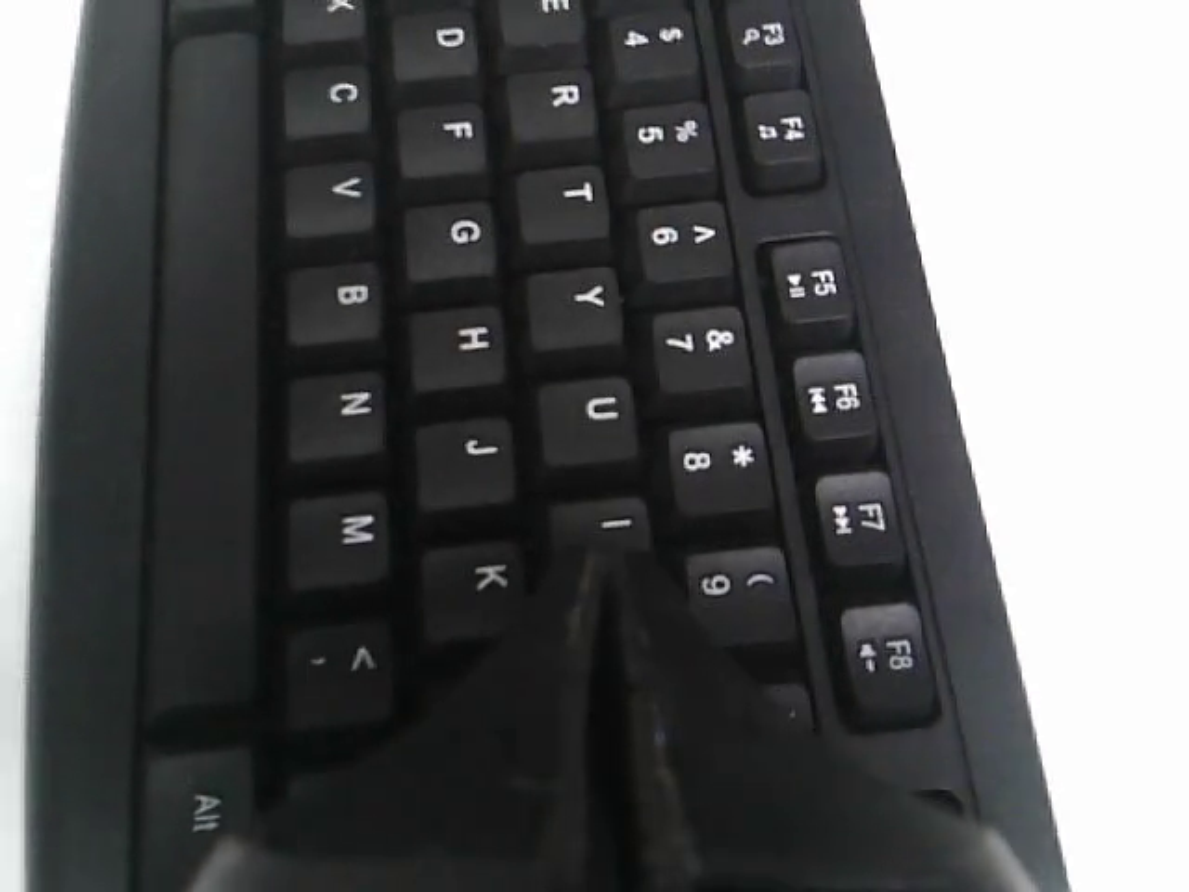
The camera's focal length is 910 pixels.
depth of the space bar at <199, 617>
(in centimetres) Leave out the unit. 13.1
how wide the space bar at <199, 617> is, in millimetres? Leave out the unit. 16
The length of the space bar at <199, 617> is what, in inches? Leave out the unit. 4.4
